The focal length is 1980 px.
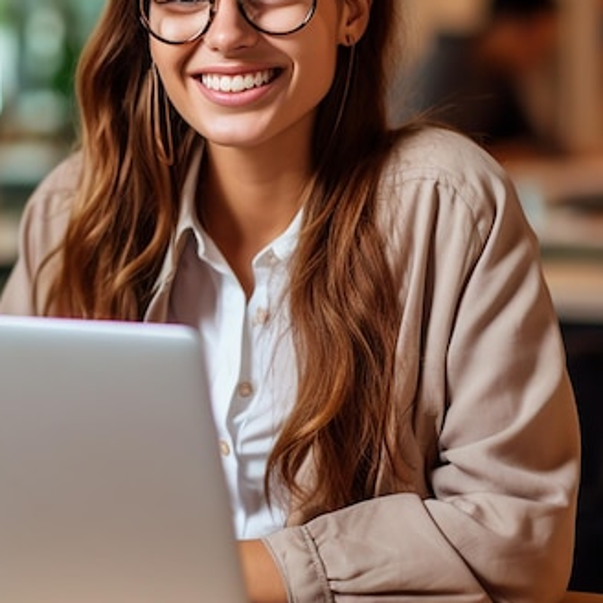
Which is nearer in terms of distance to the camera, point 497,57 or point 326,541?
point 326,541

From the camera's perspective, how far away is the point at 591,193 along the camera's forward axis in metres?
7.03

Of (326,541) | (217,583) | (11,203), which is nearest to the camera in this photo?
(217,583)

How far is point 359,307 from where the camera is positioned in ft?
6.15

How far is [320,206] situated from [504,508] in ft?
1.23

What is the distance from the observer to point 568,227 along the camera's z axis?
19.1ft

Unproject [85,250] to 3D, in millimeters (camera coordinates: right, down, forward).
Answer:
(-224, -52, 2052)

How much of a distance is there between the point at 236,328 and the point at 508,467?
0.35 m

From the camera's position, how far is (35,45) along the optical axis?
44.6 feet

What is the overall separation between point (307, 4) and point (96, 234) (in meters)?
0.34

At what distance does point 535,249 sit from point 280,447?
0.31 metres

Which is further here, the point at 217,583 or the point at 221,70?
the point at 221,70

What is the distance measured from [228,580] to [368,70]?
807 mm

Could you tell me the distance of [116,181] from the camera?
6.81 ft

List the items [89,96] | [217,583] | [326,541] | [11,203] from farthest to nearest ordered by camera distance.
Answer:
[11,203] > [89,96] > [326,541] > [217,583]

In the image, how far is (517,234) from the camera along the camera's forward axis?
1870 millimetres

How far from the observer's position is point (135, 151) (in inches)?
81.7

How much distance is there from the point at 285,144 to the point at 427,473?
0.37 meters

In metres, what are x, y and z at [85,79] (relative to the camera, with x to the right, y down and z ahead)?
(-0.23, -0.24, 2.09)

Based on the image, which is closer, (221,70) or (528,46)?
(221,70)

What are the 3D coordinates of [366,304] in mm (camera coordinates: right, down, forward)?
(61, 2, 1875)

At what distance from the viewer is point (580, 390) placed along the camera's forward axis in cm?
385

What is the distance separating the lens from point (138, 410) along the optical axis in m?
1.35
